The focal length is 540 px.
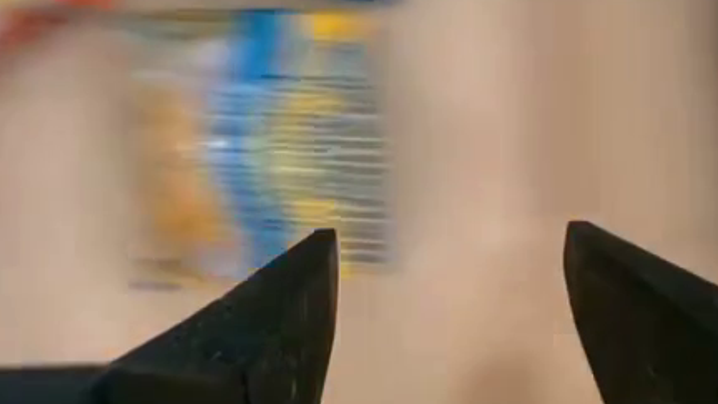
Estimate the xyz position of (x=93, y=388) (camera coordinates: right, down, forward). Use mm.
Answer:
(-17, 12, 37)

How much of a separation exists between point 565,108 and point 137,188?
0.209m

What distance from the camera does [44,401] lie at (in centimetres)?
3.8

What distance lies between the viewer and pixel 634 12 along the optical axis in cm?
23.8

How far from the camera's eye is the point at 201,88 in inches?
8.81

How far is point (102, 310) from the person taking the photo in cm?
28.1

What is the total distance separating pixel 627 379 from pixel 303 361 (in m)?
0.049

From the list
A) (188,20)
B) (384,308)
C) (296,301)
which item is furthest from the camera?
(384,308)

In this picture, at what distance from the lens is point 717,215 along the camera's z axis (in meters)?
0.258

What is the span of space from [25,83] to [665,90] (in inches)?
11.87

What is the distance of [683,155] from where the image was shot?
0.827 ft

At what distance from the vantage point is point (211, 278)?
245mm

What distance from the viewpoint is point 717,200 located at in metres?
0.257

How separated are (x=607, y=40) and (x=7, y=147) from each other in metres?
0.288

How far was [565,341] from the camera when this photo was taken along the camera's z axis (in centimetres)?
27.6

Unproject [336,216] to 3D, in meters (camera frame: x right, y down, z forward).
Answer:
(-0.009, 0.006, 0.236)

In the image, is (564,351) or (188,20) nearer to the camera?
(188,20)

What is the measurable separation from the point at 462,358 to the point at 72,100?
228 millimetres

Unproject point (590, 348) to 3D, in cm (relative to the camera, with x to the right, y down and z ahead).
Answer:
(4.1, 2.6, 9.4)

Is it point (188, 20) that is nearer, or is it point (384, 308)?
point (188, 20)

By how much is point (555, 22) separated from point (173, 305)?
0.231 meters

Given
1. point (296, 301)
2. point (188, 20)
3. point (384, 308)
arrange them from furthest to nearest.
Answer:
point (384, 308) → point (188, 20) → point (296, 301)
